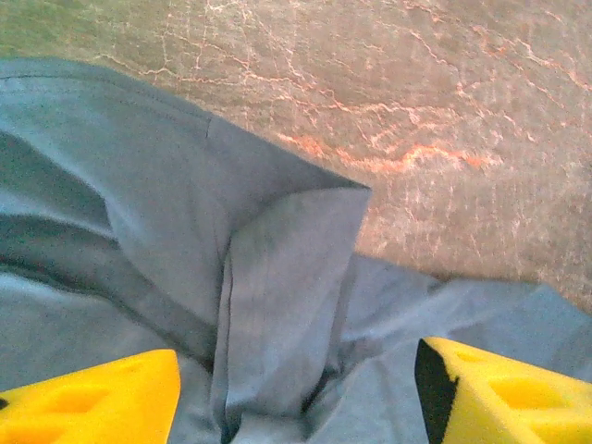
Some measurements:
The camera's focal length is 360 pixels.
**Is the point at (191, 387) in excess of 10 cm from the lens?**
yes

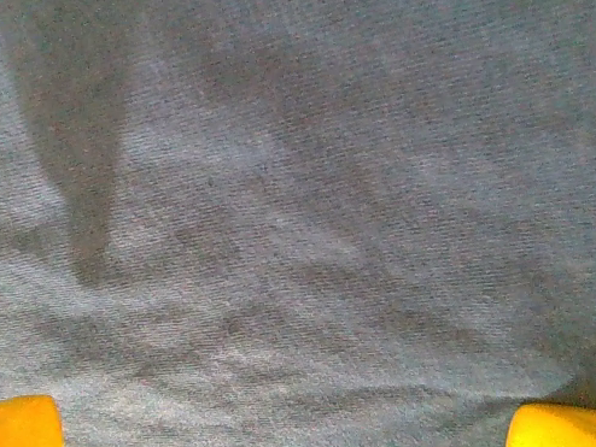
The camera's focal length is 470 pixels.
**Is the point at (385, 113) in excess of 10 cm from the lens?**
no

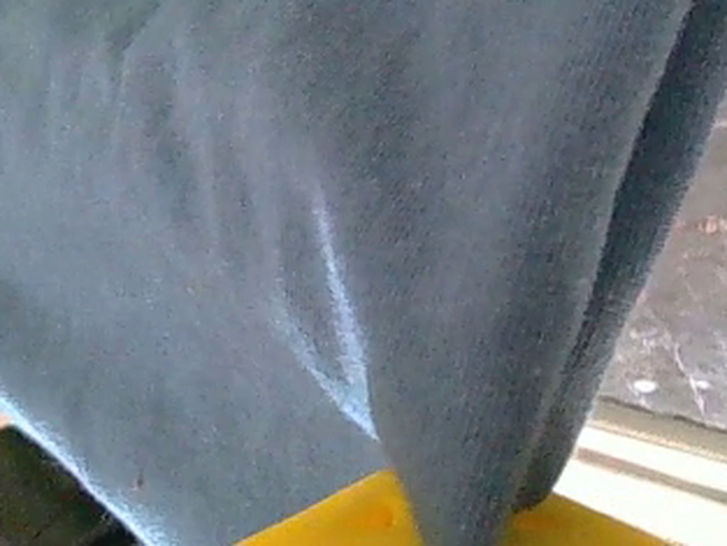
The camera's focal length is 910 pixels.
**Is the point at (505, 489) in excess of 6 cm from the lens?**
yes

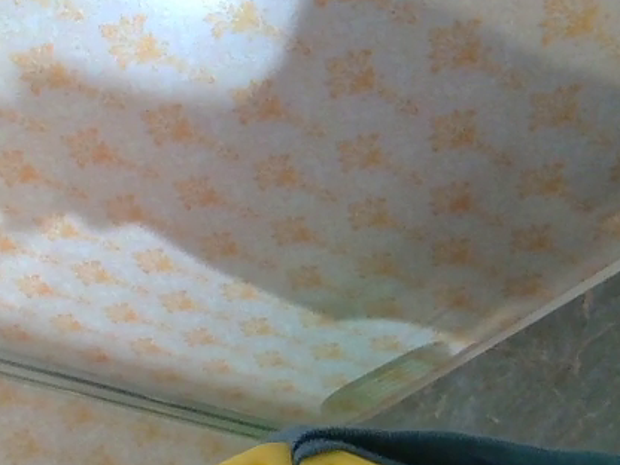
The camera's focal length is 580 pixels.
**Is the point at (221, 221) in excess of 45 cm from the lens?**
yes

